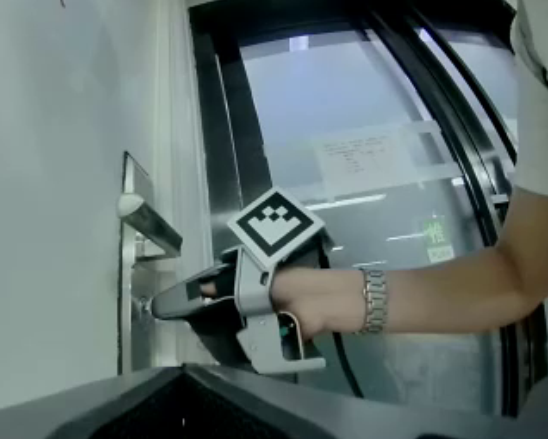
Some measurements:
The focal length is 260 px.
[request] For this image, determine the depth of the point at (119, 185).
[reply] 0.270 m.
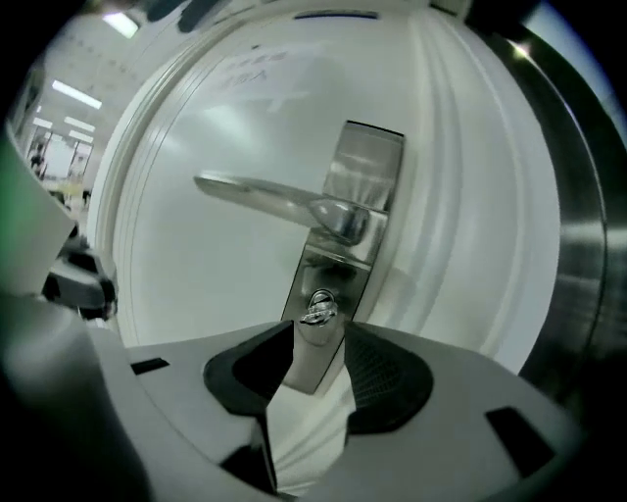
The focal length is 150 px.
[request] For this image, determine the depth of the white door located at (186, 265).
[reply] 0.184 m.
